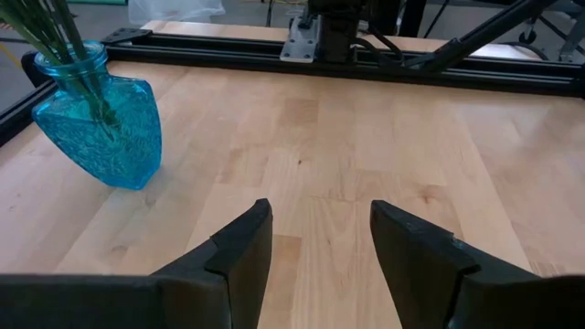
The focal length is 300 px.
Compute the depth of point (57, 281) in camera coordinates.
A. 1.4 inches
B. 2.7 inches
A. 1.4 inches
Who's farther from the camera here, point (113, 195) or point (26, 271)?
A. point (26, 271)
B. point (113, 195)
B. point (113, 195)
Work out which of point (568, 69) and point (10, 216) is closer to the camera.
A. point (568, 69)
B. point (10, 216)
B. point (10, 216)
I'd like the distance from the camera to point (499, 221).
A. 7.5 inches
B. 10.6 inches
B. 10.6 inches
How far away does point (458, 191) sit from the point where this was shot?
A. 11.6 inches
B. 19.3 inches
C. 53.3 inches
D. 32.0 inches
A. 11.6 inches
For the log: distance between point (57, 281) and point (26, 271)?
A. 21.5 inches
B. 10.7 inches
B. 10.7 inches
